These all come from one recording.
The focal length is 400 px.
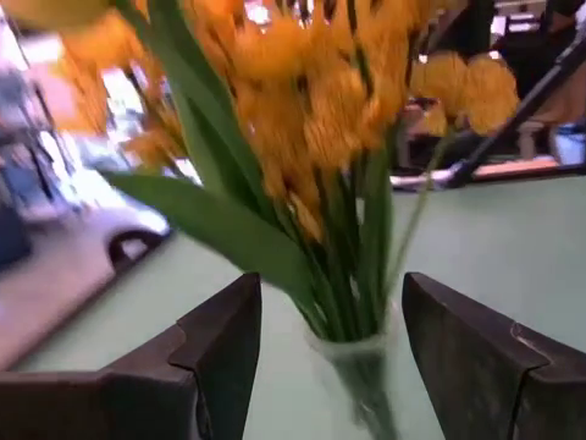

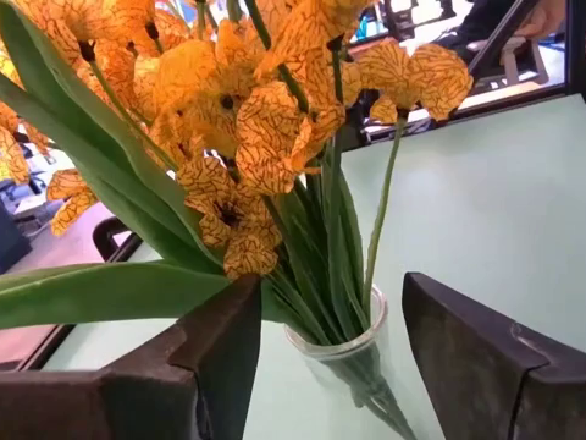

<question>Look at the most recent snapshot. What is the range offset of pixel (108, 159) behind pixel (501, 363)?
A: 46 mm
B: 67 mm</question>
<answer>A: 46 mm</answer>
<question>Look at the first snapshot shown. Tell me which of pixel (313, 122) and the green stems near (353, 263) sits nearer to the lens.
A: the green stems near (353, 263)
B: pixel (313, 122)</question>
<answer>B: pixel (313, 122)</answer>
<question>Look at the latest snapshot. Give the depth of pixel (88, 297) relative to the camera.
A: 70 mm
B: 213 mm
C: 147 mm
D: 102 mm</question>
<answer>D: 102 mm</answer>
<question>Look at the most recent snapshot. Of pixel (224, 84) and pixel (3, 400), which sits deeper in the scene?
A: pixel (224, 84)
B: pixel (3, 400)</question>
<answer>A: pixel (224, 84)</answer>
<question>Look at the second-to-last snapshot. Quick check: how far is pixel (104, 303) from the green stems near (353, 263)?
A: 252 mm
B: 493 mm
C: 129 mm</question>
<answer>B: 493 mm</answer>
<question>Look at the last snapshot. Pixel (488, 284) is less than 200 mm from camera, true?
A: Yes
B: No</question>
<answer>B: No</answer>
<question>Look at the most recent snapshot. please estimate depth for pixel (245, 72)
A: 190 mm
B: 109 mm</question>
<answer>B: 109 mm</answer>
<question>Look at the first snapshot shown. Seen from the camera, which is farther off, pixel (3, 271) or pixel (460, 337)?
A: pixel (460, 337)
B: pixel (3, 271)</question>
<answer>B: pixel (3, 271)</answer>
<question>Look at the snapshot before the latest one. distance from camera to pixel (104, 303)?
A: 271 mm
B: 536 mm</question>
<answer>B: 536 mm</answer>
